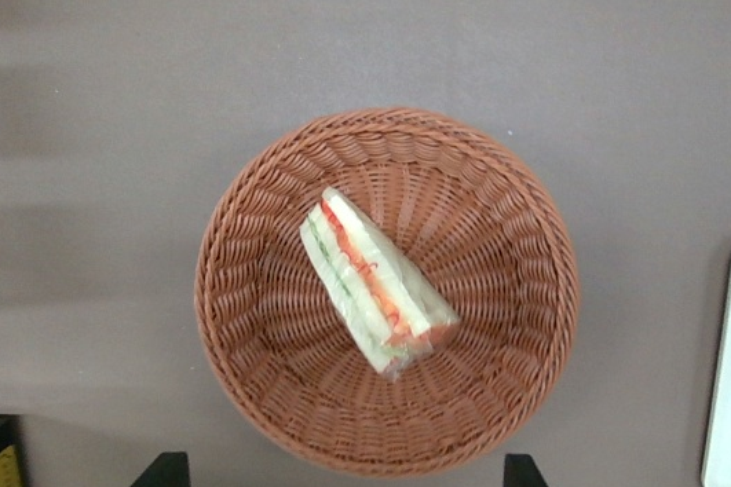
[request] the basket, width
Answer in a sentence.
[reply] The real-world width of the basket is close to 28.9 centimetres.
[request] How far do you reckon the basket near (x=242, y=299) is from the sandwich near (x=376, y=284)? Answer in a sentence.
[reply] The vector from the basket to the sandwich has a length of 14.3 centimetres.
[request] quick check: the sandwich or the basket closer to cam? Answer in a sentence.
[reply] Of the sandwich and the basket, nearest the camera position is the sandwich.
